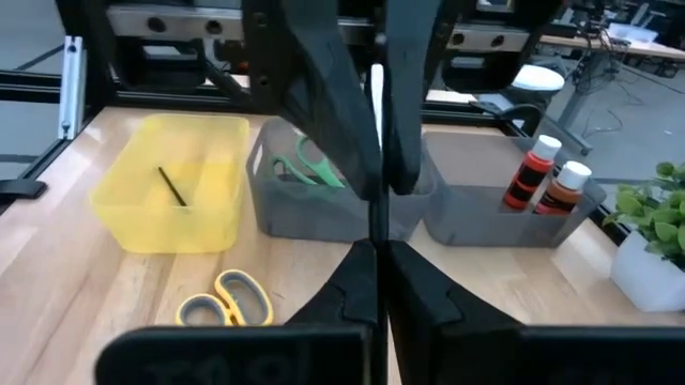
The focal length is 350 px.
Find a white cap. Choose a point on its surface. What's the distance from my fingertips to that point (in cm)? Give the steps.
Where the fingertips would meet: pixel (378, 254), depth ~ 10.9 cm
White cap: pixel (574, 174), depth ~ 37.9 cm
Forward = object depth - fingertip depth = 37.9 - 10.9 = 27.0 cm
Right of the fingertips ~ 24.1 cm
Down from the fingertips ~ -4.1 cm
Distance = sqrt(forward**2 + right**2 + down**2) = sqrt(27.0**2 + 24.1**2 + (-4.1)**2) = 36.4 cm
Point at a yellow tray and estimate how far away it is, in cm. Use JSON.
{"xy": [194, 144], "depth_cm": 47.0}
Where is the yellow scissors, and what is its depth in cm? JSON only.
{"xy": [227, 310], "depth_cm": 29.6}
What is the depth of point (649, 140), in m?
2.849
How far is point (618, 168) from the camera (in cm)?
240.5
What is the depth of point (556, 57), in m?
3.593
